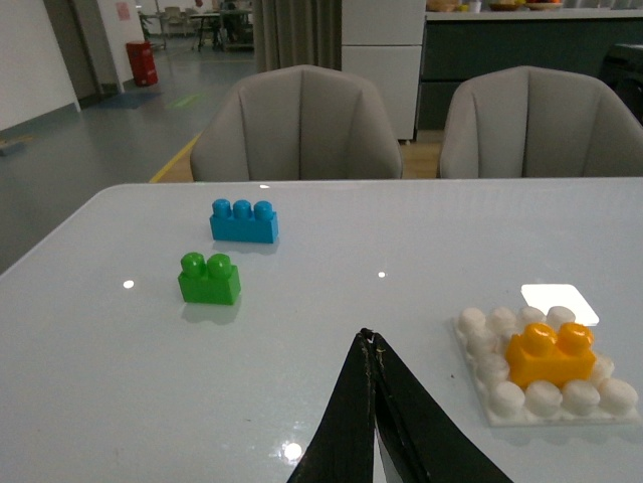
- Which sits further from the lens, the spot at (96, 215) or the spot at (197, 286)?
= spot at (96, 215)
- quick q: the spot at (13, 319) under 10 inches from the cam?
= No.
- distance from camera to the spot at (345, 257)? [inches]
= 22.6
